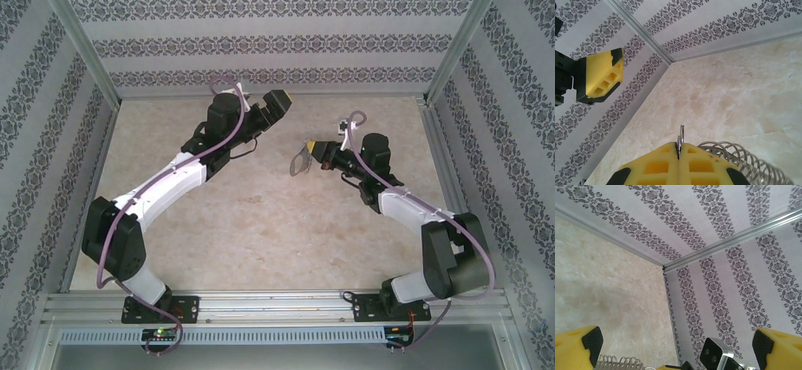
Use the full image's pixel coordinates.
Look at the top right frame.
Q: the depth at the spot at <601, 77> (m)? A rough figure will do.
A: It's about 0.16m away.
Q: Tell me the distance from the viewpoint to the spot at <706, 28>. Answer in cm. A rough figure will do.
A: Roughly 55cm.
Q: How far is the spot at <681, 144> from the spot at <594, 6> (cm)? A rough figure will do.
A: My estimate is 82cm.
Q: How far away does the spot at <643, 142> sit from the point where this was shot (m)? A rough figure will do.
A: 0.54m, roughly.
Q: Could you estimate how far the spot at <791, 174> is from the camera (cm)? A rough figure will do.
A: 22cm, roughly.
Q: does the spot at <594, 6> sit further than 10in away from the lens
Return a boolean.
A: True
